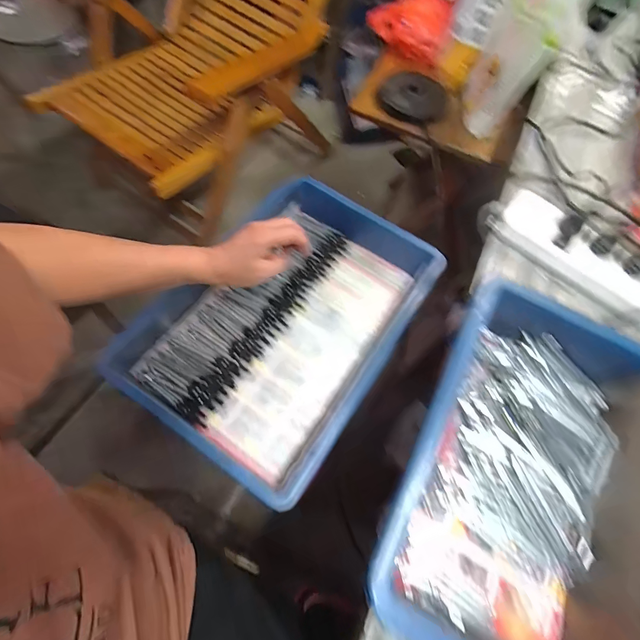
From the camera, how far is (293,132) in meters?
1.301

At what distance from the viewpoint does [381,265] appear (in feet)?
1.987

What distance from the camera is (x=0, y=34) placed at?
1.508m

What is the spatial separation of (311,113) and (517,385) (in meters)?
1.446

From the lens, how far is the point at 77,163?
1070 millimetres

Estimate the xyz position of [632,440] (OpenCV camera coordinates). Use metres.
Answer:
(0.266, 0.102, 0.298)

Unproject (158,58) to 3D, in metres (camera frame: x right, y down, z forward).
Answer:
(-0.468, -0.756, 1.014)

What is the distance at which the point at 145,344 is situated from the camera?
483mm

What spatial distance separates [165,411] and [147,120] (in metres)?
0.893

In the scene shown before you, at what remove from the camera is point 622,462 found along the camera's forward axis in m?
0.300

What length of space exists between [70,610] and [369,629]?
204mm

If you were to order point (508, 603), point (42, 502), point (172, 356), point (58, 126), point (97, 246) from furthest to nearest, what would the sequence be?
point (58, 126) → point (172, 356) → point (97, 246) → point (508, 603) → point (42, 502)

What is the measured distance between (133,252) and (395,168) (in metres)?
1.346

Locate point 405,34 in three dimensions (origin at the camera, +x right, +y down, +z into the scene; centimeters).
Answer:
(18.4, -61.4, 75.4)

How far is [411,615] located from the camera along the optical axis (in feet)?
0.870

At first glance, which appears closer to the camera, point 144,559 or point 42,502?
point 42,502

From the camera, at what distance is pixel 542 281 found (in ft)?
1.406

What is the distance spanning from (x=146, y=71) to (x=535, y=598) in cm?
134.4

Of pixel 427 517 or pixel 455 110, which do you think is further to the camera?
pixel 455 110

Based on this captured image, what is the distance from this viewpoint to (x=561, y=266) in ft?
1.345

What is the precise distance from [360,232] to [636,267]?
1.227 feet

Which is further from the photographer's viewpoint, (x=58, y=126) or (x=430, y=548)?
(x=58, y=126)

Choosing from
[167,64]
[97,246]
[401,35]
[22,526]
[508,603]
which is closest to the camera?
[22,526]
